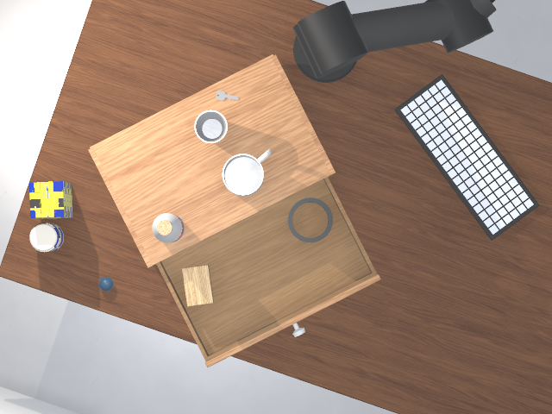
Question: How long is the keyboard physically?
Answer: 0.36 meters

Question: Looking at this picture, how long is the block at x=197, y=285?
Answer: 0.08 meters

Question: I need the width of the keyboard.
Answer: 0.13 meters

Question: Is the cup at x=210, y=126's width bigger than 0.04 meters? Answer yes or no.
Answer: yes

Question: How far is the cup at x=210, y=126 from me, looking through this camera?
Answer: 4.51 meters

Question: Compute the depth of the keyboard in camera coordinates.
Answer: 4.73 meters

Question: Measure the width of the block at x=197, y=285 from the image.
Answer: 0.06 meters

